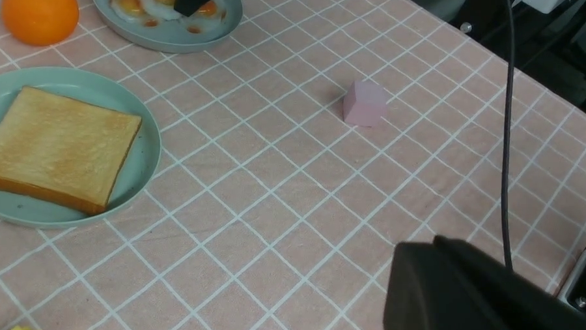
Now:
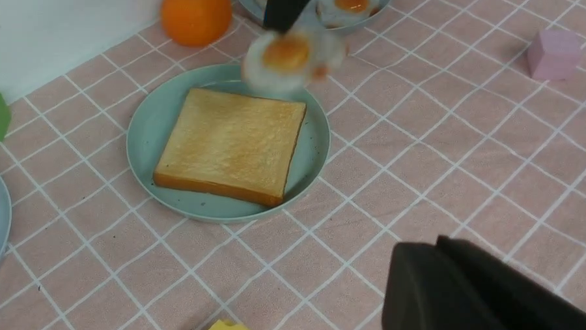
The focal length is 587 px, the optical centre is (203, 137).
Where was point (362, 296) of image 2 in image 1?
[169, 308]
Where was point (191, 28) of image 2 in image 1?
[34, 25]
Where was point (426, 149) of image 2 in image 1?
[247, 174]
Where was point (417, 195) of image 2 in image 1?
[233, 216]
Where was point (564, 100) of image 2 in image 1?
[367, 145]
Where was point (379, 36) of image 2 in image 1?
[220, 63]
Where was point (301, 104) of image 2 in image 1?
[136, 118]
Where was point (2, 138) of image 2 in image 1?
out of view
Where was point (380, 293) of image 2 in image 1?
[187, 306]
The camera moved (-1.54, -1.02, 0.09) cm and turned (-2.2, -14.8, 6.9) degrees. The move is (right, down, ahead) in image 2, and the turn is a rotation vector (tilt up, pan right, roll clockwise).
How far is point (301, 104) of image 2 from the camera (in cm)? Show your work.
In image 1: (136, 118)
Lens distortion: small
Without the rotation = (136, 118) rotated by (2.2, 14.8, -6.9) degrees = (285, 94)
Shift in x = 285 - 301 = -16 px
Pixels from centre = 285 - 203 = 82 px
Depth = (focal length * move right - pixels from centre * move ahead) / shift = (587 * (-1.54) - 82 * 0.09) / (-16) = (-903.98 - 7.38) / (-16) = -911.36 / (-16) = 57.0 cm
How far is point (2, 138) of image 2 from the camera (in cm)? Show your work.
In image 1: out of view, so can't triangulate
Depth ≈ 60.6 cm
